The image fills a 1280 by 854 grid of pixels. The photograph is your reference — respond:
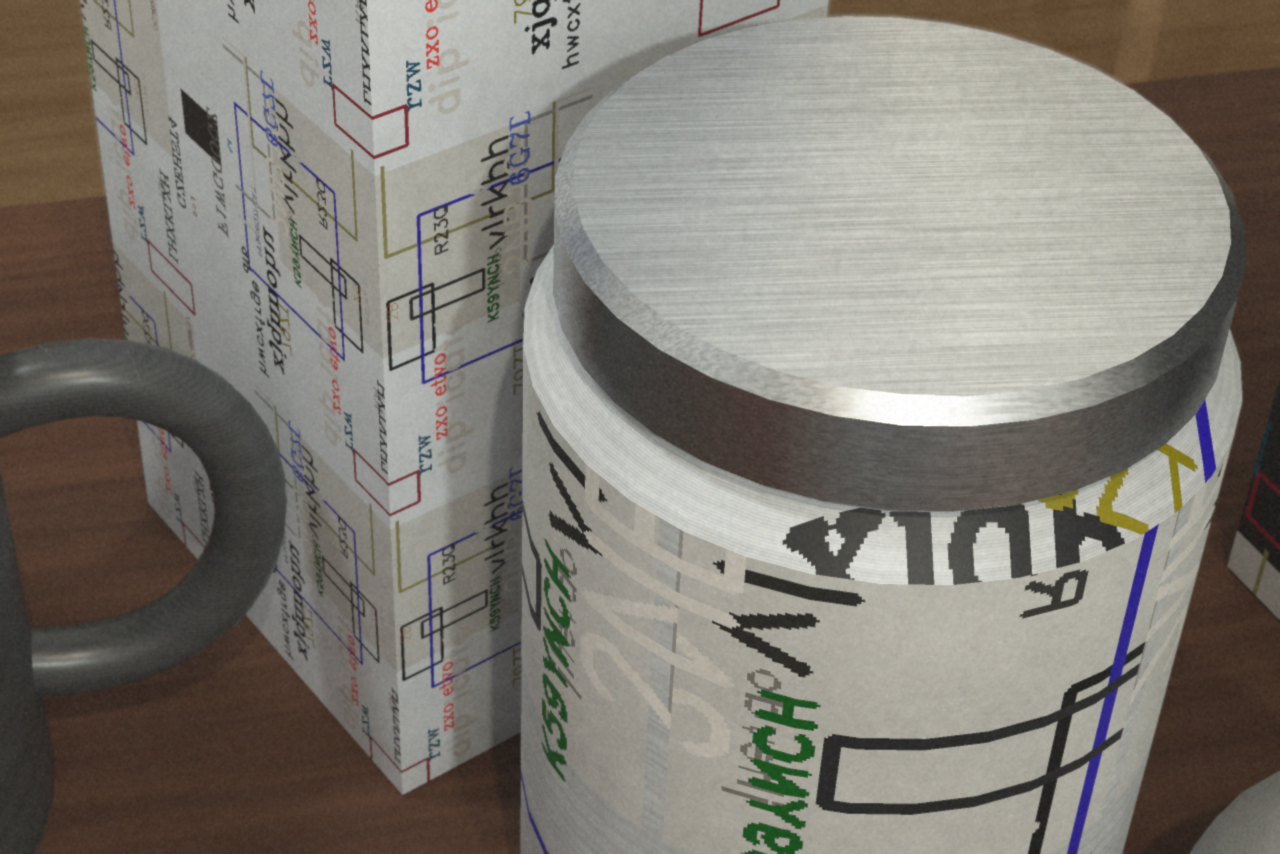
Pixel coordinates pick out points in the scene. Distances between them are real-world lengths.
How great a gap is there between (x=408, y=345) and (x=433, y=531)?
33mm

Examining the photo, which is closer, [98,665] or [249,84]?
[249,84]

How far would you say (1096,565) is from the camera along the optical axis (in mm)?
236

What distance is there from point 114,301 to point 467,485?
14.0 cm

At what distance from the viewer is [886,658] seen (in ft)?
0.78

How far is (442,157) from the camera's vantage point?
0.27 meters

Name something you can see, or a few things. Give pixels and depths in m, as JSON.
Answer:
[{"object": "jar", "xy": [866, 448], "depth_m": 0.224}]

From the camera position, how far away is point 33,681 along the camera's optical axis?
324 mm

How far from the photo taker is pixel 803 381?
223mm

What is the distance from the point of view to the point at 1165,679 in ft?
0.89

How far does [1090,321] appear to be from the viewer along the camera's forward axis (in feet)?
0.76

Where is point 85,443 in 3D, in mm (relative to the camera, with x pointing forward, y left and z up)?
(395, 94, -3)

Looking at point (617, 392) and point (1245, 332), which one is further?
point (1245, 332)

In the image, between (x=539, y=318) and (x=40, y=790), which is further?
(x=40, y=790)

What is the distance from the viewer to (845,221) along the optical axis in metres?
0.24

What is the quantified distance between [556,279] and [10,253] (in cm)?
21.5

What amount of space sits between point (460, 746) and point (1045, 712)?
0.12m

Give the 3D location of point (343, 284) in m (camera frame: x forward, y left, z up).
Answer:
(0.287, 0.036, 0.017)
